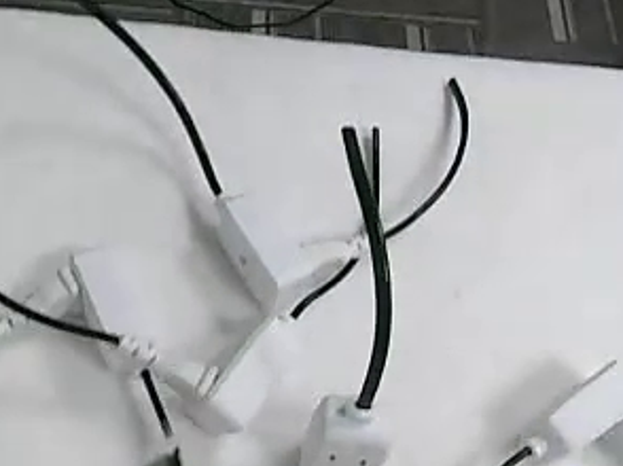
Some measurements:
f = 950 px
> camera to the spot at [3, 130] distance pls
Estimated at 44.7 centimetres.
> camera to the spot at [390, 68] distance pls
Estimated at 51.2 centimetres.
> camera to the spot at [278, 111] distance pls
Estimated at 48.3 centimetres.
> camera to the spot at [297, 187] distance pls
Estimated at 46.1 centimetres.
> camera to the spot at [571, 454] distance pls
Estimated at 40.6 centimetres.
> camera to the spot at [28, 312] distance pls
Estimated at 39.2 centimetres.
